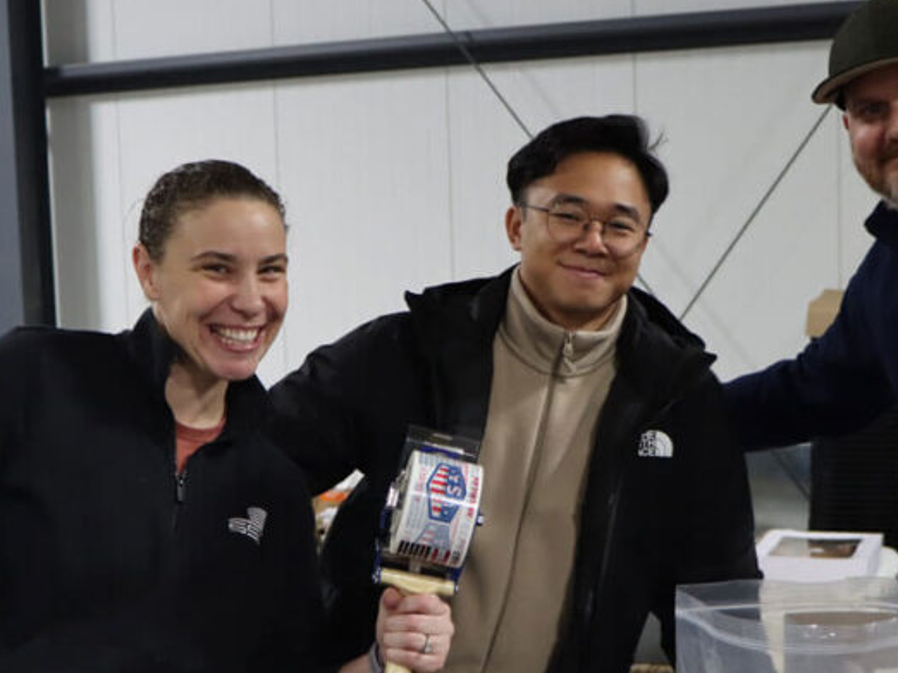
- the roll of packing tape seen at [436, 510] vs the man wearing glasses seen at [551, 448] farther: The man wearing glasses.
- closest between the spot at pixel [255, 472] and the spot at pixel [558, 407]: The spot at pixel [255, 472].
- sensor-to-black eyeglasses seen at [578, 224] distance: 6.7 ft.
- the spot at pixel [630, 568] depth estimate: 6.9 ft.
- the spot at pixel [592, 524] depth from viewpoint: 6.8 ft.
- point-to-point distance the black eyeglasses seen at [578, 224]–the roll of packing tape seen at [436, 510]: 1.7 ft.
